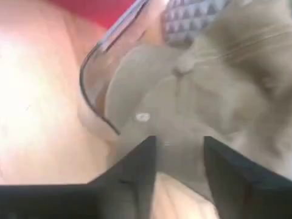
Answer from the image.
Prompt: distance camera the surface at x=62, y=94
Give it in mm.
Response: ~229 millimeters

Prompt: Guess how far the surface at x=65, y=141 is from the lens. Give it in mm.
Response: ~221 millimeters

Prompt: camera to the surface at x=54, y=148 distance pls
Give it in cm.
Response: ~21.6 centimeters

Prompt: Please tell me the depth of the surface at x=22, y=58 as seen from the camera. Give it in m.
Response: ~0.220 meters

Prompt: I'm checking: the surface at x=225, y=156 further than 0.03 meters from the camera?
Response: Yes

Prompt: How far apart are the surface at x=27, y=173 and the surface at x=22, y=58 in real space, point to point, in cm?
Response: ~11.8 centimeters

